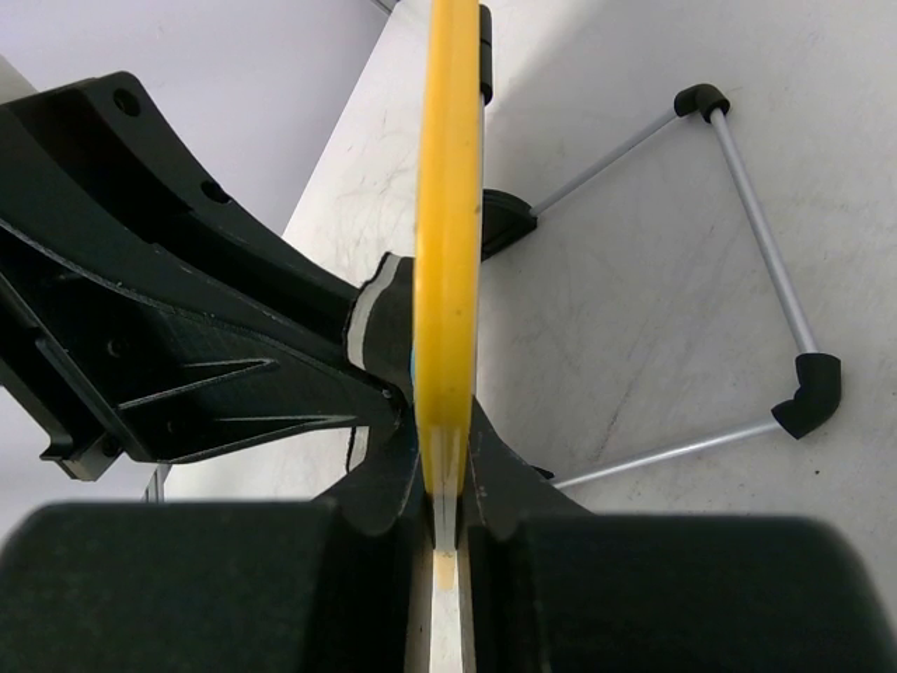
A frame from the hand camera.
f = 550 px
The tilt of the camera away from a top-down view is 57°.
